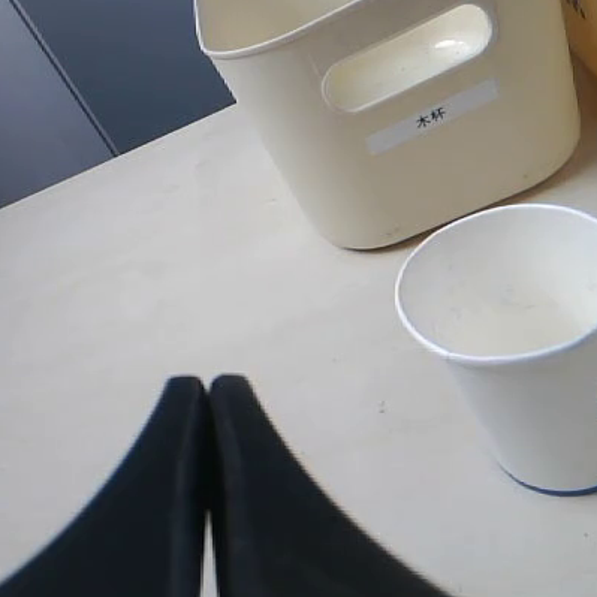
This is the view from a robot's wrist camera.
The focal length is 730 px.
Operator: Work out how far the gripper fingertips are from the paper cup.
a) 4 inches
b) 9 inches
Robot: b
